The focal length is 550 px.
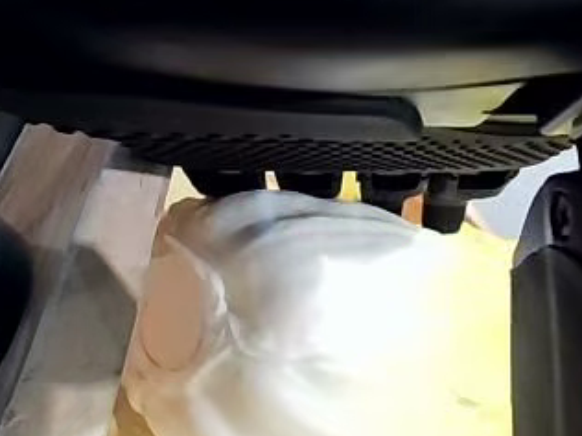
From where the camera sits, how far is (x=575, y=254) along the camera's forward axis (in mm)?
59

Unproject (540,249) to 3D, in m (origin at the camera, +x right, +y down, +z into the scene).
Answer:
(0.032, 0.004, 0.067)

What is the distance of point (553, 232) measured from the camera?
0.207ft

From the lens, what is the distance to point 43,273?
9.6 cm

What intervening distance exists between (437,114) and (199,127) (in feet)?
0.090

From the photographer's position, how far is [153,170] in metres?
0.115

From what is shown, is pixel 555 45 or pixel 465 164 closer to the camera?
pixel 555 45

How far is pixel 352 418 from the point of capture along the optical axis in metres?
0.114

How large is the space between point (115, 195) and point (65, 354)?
3.1 centimetres

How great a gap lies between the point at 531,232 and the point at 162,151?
2.12 inches

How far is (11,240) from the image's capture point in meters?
0.095

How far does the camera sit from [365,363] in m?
0.113

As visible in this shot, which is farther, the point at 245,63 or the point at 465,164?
the point at 465,164

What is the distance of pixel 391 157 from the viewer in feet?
0.259

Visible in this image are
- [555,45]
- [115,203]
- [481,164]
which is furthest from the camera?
[115,203]

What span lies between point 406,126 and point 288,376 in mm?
65

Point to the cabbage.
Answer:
(291, 326)

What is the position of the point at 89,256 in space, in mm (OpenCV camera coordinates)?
(-35, 7, 100)
